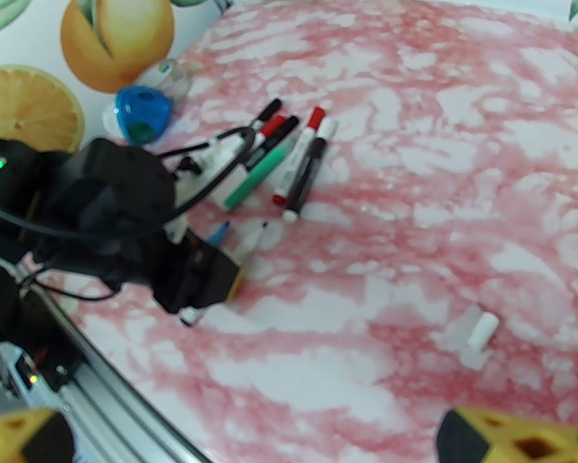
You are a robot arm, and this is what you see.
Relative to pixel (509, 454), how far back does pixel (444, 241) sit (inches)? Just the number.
12.4

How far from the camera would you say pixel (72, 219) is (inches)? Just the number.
9.8

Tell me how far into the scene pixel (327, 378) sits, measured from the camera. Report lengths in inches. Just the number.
13.8

